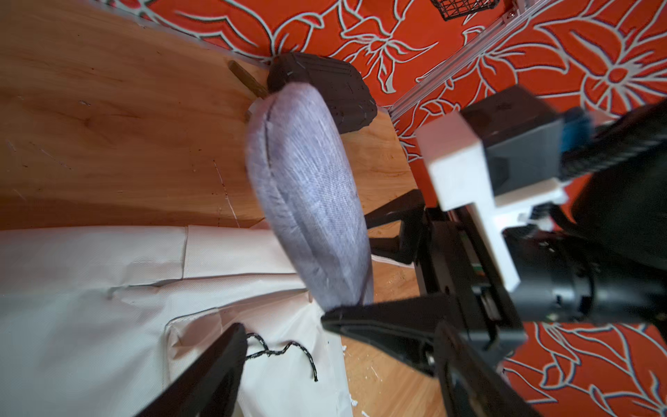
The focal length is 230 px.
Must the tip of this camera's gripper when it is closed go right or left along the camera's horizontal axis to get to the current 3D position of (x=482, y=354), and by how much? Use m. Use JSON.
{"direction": "right", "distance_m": 0.075}

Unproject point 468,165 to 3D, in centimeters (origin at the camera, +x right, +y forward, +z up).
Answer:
(4.9, 8.8, 1.2)

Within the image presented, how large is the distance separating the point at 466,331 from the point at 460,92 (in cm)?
73.9

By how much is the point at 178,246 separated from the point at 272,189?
187 millimetres

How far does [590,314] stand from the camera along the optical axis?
13.9cm

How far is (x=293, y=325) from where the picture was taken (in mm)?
261

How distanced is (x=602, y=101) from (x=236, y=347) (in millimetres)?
779

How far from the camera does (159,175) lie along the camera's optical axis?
26.4cm

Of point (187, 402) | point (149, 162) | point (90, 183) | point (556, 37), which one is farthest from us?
point (556, 37)

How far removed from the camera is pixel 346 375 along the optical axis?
33.0cm

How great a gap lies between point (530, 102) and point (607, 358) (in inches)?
31.01

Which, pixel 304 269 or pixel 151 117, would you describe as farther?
pixel 151 117

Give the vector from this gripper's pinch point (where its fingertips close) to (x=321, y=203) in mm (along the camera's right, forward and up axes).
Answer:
(-7, 10, 49)

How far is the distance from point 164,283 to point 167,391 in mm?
180

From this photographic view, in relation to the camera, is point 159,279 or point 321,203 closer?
point 321,203

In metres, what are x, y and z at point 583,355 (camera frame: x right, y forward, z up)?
(0.579, 0.554, -0.346)

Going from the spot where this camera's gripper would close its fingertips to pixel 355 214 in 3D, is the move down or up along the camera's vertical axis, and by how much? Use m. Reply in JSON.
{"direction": "up", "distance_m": 0.043}

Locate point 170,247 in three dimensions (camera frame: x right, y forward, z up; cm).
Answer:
(-15.4, 21.3, -4.1)

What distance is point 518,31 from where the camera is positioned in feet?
1.937

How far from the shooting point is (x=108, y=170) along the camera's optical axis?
0.235m

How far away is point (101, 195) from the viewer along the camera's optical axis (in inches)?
8.85

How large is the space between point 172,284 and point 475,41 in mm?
822

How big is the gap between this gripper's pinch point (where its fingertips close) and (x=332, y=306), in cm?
4.3

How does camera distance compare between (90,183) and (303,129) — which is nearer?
(303,129)

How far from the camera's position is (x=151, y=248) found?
20.2 cm

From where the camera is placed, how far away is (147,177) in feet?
0.837

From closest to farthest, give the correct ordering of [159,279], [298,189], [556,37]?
[298,189], [159,279], [556,37]
